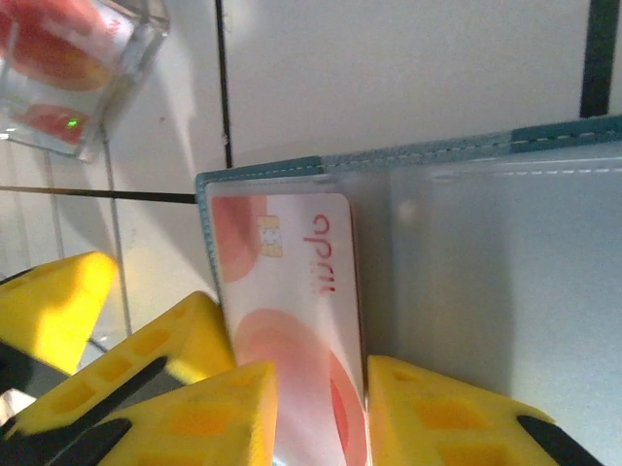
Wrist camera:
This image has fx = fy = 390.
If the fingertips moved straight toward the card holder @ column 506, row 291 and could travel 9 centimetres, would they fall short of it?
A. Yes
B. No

B

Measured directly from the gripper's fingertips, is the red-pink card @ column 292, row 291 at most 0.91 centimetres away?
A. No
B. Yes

A

